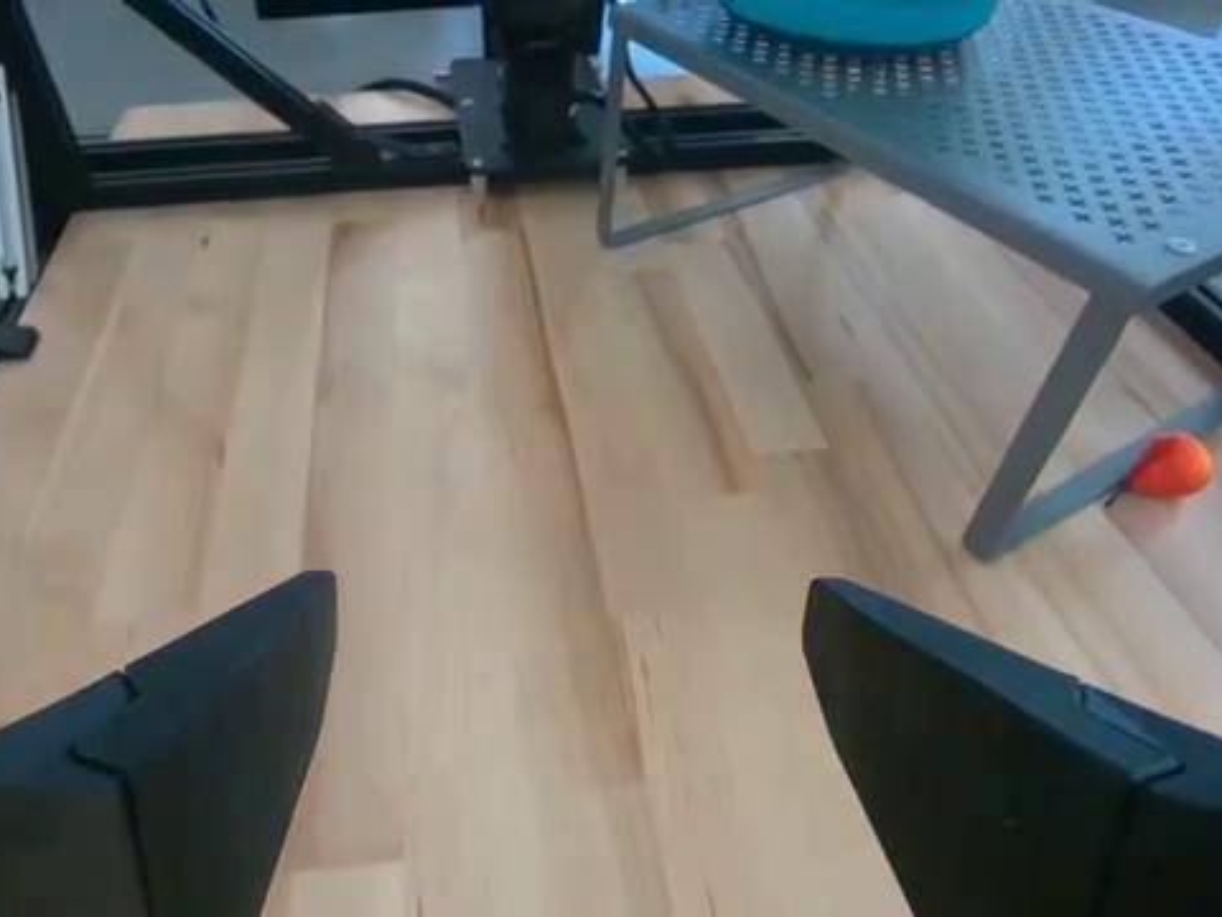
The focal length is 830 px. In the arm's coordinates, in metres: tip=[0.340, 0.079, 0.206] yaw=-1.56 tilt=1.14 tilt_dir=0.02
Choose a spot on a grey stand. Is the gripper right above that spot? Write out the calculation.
Grey stand: at (1116, 141)
Where the gripper would land: below the image
Error right in the image ≈ 0.241 m
Error up in the image ≈ 0.270 m
Image right, in the arm's axes = (cos(yaw), sin(yaw)) = (cos(-1.56), sin(-1.56)) = (0.011, -1.000)
Image up, in the arm's axes = (-sin(yaw), cos(yaw)) = (1.000, 0.011)
Move = error right × image right + error up × image up = 0.241 × (0.011, -1.000) + 0.270 × (1.000, 0.011) = (0.273, -0.238) m
New position = tip + move = (0.340, 0.079) + (0.273, -0.238) = (0.613, -0.159) m
Length of the move = √(0.273² + (-0.238)²) = 0.362 m
Lined up (within 0.02 m)? 0.362 ≥ 0.02, so no
